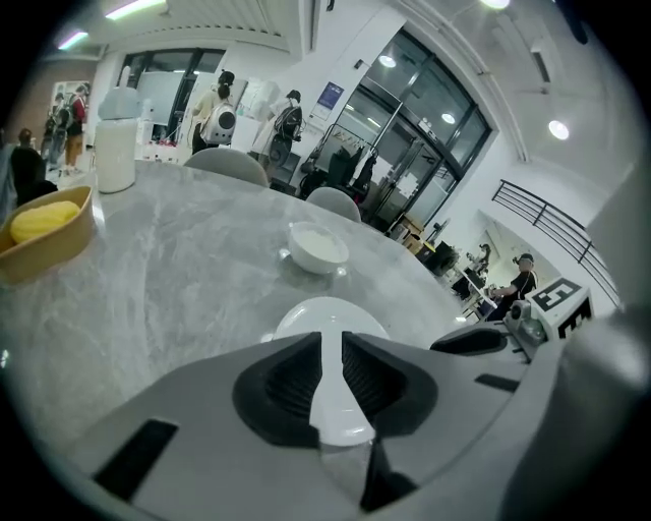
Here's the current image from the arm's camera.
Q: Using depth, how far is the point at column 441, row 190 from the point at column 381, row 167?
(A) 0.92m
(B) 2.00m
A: (B) 2.00m
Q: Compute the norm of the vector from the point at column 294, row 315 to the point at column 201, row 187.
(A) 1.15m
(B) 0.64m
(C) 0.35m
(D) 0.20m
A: (C) 0.35m
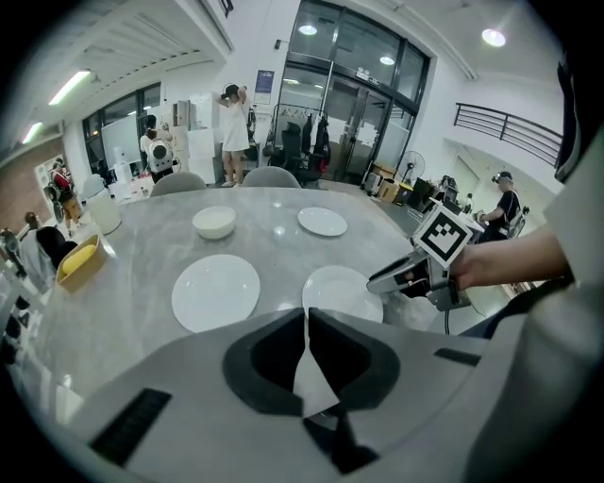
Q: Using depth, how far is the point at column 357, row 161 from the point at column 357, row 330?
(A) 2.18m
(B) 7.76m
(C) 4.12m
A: (C) 4.12m
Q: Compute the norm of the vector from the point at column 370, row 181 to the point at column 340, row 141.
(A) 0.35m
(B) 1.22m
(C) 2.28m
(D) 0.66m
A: (B) 1.22m
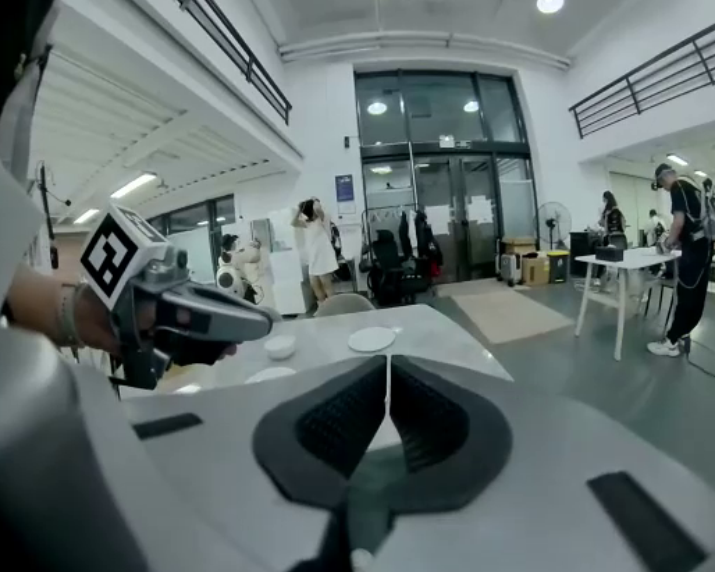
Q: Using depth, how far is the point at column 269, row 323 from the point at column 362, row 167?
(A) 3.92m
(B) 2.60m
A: (A) 3.92m
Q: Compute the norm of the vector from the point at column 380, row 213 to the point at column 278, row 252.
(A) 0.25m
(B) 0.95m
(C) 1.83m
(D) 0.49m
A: (C) 1.83m
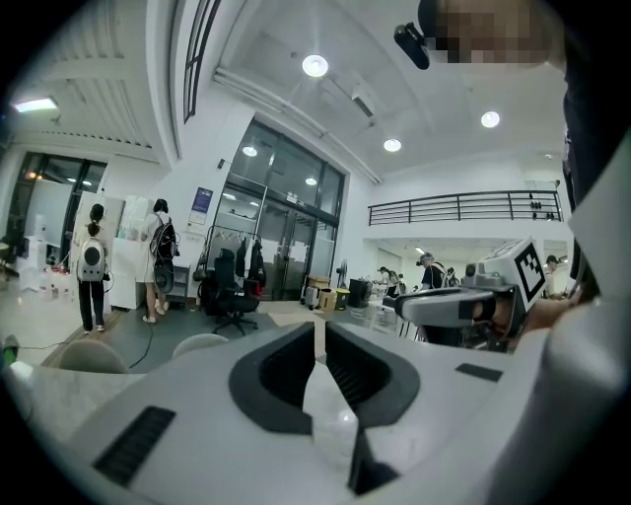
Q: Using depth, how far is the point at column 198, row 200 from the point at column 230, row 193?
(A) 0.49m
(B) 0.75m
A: (B) 0.75m
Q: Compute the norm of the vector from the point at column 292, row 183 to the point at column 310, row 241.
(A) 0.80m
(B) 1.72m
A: (B) 1.72m
